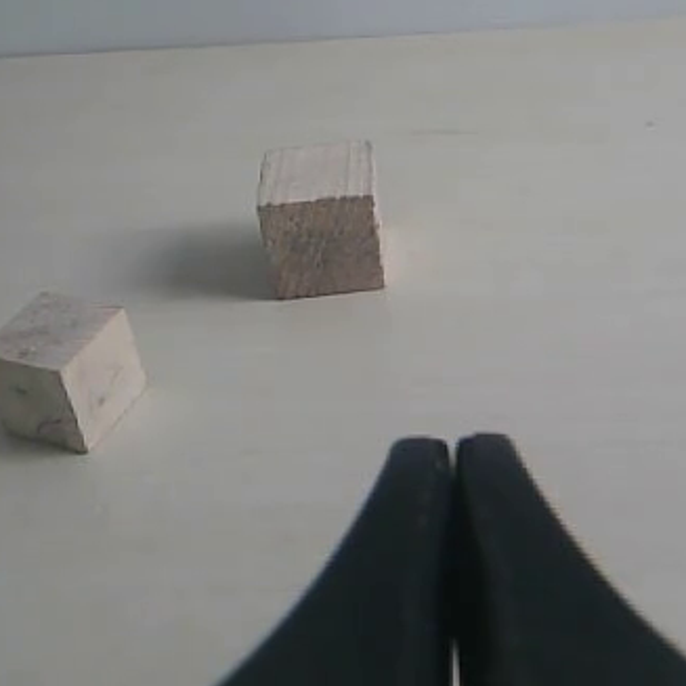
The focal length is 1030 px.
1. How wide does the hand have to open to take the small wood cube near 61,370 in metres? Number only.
0.061
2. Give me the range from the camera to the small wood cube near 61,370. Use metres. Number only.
0.364
